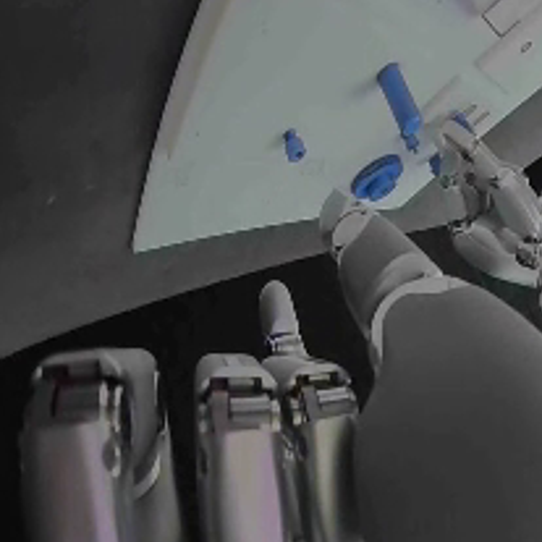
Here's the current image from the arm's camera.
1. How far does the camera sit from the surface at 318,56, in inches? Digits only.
7.2
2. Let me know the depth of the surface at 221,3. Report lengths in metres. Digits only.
0.139
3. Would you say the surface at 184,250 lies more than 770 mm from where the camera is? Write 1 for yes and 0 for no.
0
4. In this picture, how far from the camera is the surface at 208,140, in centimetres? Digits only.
20.4
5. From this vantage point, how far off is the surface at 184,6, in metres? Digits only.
0.152
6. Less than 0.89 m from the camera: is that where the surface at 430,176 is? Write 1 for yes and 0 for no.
1
